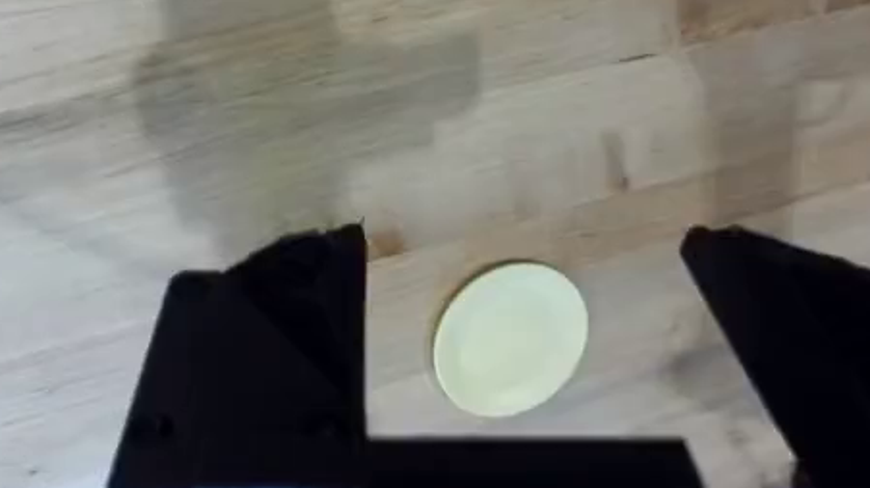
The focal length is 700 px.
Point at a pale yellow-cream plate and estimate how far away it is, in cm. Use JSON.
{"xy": [516, 323], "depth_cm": 48.3}
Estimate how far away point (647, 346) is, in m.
0.525
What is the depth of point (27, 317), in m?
0.399
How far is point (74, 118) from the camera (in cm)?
37.7
